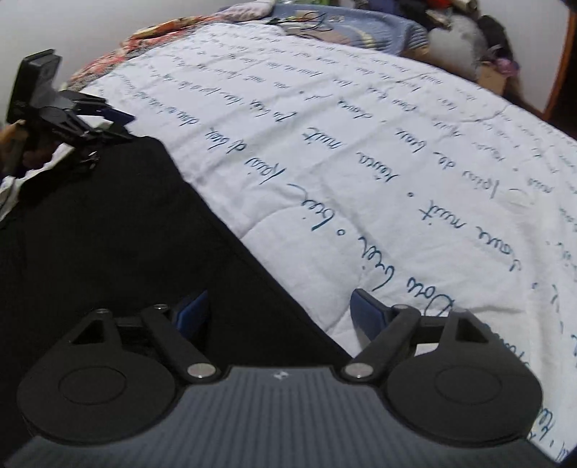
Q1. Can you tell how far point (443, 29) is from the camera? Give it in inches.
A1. approximately 47.1 inches

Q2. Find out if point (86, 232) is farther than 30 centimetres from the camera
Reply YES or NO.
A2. NO

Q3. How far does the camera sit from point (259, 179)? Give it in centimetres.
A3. approximately 24.5 centimetres

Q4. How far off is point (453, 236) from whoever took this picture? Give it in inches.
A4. approximately 7.3 inches

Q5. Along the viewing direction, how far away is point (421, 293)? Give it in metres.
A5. approximately 0.163 metres

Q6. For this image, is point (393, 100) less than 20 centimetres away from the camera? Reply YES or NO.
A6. NO

